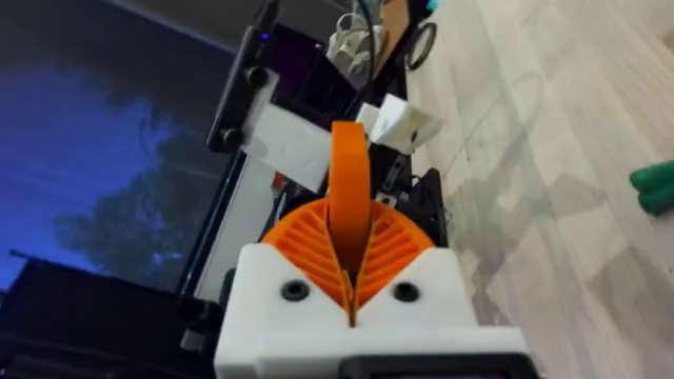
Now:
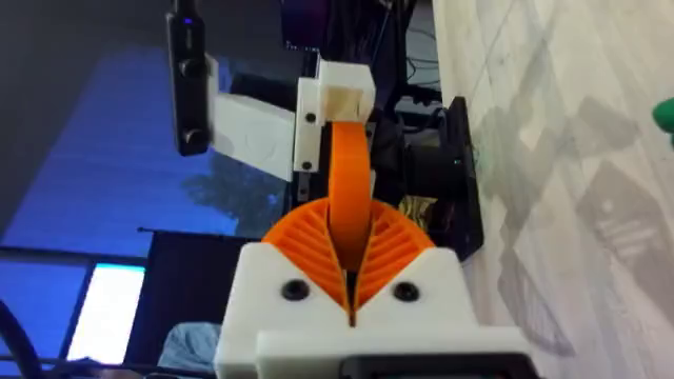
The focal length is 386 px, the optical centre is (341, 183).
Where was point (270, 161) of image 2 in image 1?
[304, 170]
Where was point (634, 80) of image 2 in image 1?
[602, 164]
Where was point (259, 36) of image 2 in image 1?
[209, 87]
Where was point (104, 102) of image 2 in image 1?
[13, 104]
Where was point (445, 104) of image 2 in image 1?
[419, 173]
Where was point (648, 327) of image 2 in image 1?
[616, 337]
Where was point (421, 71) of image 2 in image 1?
hidden
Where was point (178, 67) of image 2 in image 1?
[242, 72]
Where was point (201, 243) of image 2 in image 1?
[86, 281]
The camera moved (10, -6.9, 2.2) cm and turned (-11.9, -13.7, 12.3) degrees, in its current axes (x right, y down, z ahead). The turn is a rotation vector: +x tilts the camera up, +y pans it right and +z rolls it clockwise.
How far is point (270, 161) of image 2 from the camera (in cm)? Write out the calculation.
Same point in image 1: (304, 170)
Lens distortion: small
Without the rotation = (304, 170) rotated by (11.9, 13.7, -12.3) degrees = (386, 86)
Shift in x = 386 − 270 = 116 px
Pixels from centre = 386 − 341 = 45 px
Depth = (focal length × move right − pixels from centre × move ahead) ÷ shift = (386 × 10 − 45 × 2.2) ÷ 116 = (3860 − 99) ÷ 116 = 3761 ÷ 116 = 32.4 cm
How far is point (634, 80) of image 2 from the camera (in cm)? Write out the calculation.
Same point in image 1: (602, 164)
Lens distortion: small
Without the rotation = (602, 164) rotated by (11.9, 13.7, -12.3) degrees = (763, -18)
Shift in x = 763 − 634 = 129 px
Pixels from centre = 763 − 341 = 422 px
Depth = (focal length × move right − pixels from centre × move ahead) ÷ shift = (386 × 10 − 422 × 2.2) ÷ 129 = (3860 − 928.4) ÷ 129 = 2931.6 ÷ 129 = 22.7 cm
